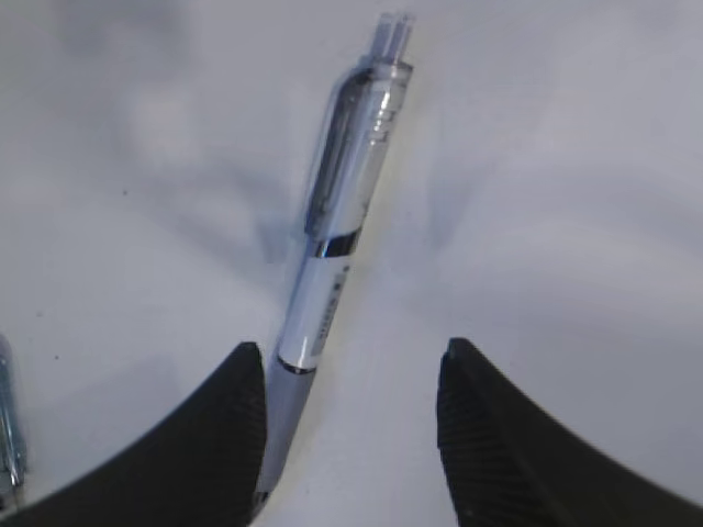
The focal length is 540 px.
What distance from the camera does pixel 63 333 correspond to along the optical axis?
152mm

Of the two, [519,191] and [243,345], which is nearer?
[243,345]

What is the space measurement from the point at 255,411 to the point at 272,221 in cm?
5.5

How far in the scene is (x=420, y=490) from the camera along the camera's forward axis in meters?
0.170

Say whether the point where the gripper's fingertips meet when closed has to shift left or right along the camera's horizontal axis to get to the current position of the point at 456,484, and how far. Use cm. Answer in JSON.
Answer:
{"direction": "right", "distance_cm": 2.1}

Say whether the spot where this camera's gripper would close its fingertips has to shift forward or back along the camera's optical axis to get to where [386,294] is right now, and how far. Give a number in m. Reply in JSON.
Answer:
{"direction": "forward", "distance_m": 0.031}

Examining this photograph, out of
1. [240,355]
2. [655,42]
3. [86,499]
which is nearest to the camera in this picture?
[86,499]

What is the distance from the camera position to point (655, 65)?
139 mm

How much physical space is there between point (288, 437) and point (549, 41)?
127mm

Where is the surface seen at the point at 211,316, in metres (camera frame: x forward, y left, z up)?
(0.152, 0.040, -0.021)

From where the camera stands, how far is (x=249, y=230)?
14.6 cm

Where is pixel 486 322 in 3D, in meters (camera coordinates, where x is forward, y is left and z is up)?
(0.156, -0.038, -0.023)

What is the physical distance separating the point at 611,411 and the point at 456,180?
0.087 metres

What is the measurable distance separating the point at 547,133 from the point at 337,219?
60 mm

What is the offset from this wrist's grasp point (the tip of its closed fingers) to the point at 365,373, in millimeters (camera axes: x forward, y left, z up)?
(37, -5, -13)

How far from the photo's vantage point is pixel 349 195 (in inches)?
5.39

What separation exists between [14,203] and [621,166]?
0.161 metres

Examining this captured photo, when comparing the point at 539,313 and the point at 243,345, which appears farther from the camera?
the point at 539,313

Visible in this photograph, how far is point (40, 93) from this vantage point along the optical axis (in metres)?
0.136

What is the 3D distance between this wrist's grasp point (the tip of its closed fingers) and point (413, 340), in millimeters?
40

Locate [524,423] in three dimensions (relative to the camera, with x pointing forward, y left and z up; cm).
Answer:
(8.3, -2.6, -2.8)

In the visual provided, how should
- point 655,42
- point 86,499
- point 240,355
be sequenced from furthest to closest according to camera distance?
point 655,42 > point 240,355 > point 86,499

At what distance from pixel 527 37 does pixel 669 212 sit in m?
0.062

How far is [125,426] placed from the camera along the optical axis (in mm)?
160

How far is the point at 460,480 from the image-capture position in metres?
0.102

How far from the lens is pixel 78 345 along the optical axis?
0.153 meters

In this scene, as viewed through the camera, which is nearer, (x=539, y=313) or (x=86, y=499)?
(x=86, y=499)
